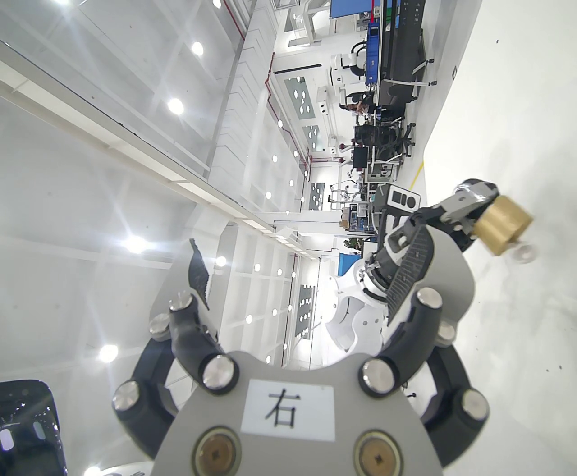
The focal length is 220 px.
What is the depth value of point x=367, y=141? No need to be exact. 4.3 meters
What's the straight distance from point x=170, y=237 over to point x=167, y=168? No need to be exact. 1.1 meters
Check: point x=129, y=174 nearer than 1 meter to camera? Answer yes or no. no
